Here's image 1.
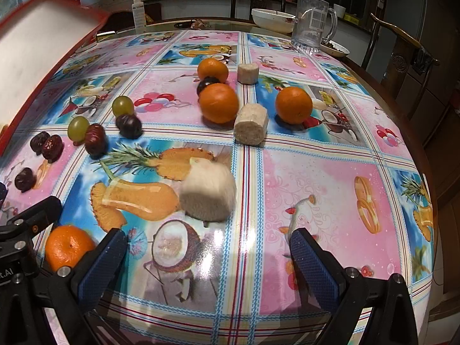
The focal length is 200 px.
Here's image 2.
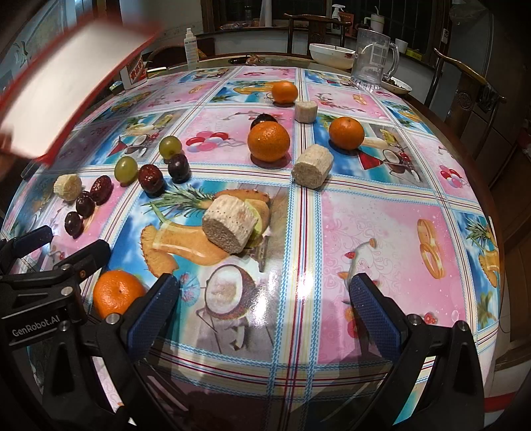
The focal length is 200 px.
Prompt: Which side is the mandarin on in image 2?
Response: Right.

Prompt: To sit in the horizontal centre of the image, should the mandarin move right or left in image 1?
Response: Right.

